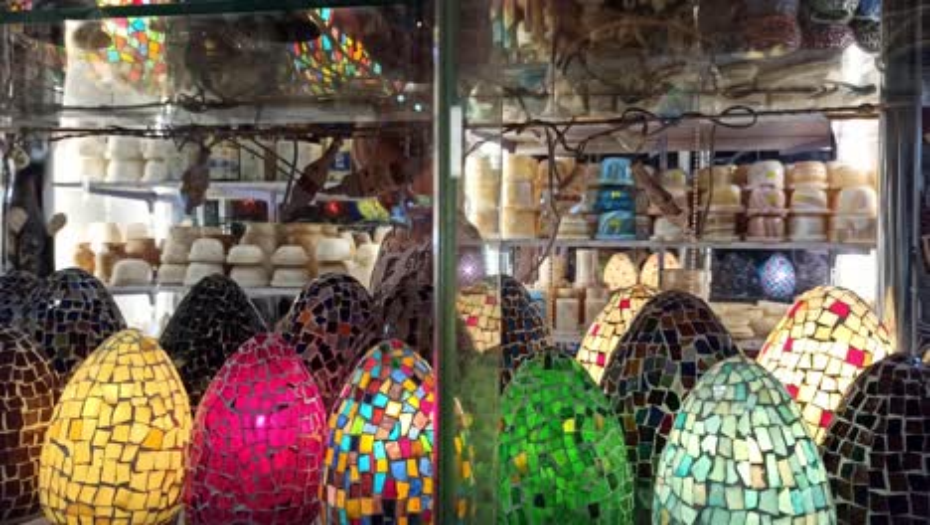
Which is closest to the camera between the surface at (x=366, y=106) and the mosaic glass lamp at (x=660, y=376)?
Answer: The mosaic glass lamp at (x=660, y=376)
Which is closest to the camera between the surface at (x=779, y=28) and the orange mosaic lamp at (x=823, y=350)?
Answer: The orange mosaic lamp at (x=823, y=350)
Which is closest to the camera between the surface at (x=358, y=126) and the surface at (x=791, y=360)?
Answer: The surface at (x=791, y=360)
